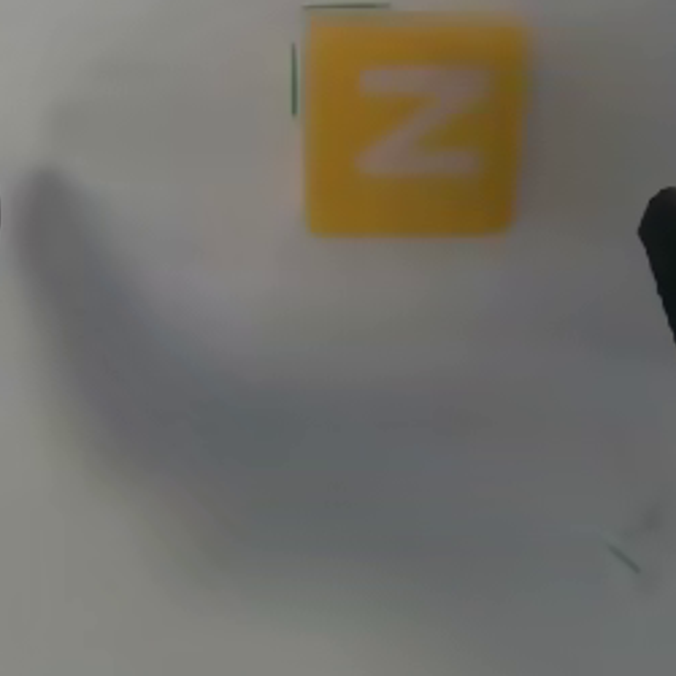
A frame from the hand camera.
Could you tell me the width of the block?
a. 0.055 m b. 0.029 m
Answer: b. 0.029 m
